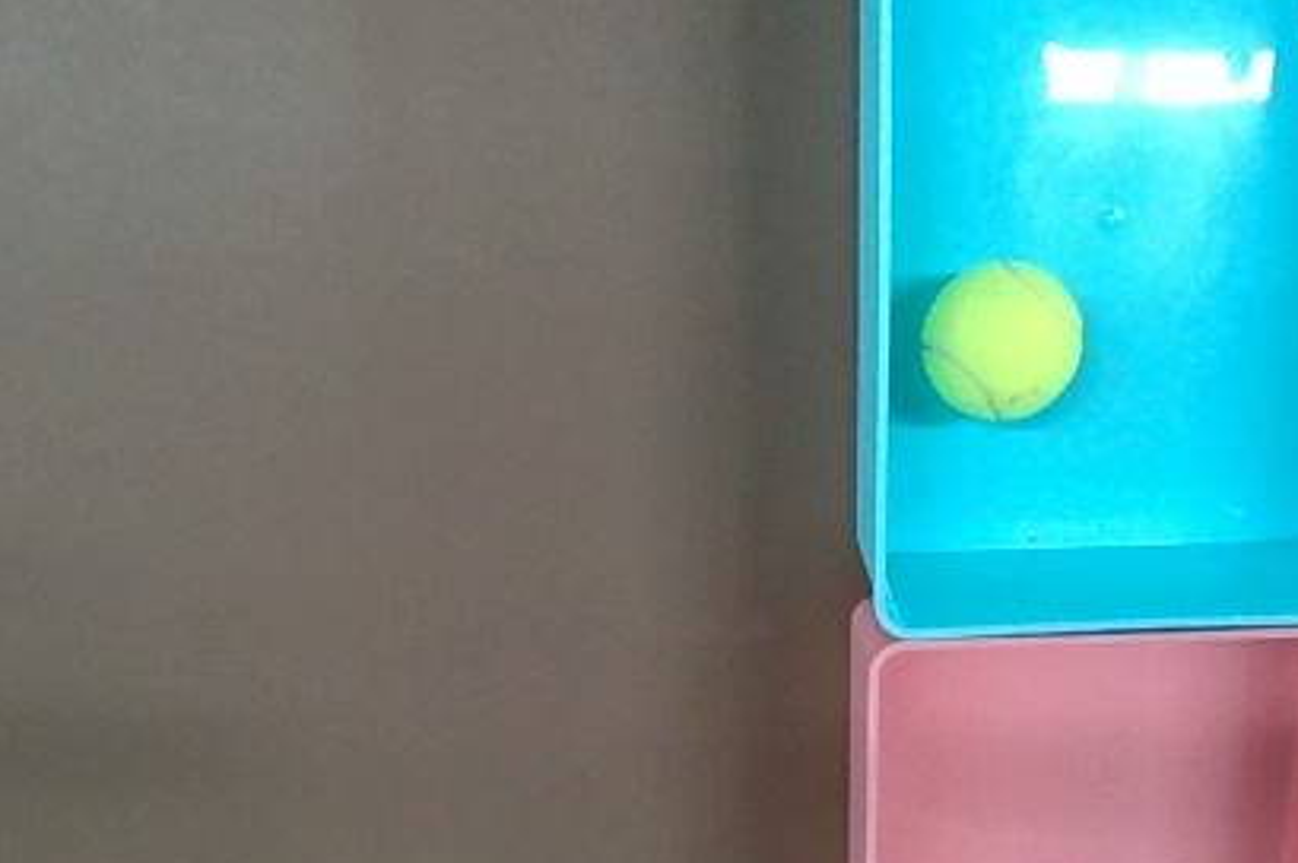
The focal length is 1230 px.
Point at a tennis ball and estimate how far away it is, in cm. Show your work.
Pixel: (1007, 318)
Edge pixels: (921, 341), (1080, 341)
Span in pixels = 1080 - 921 = 159 px
Physical span ~ 6.3 cm
Depth = focal length * physical span / span in pixels = 1230 * 6.3 / 159 = 48.7 cm
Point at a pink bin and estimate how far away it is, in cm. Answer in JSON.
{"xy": [1175, 832], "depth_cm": 60.5}
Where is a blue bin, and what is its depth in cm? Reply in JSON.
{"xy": [1210, 42], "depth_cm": 52.3}
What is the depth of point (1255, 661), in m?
0.58
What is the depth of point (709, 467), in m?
0.56
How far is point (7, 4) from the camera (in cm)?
51.2
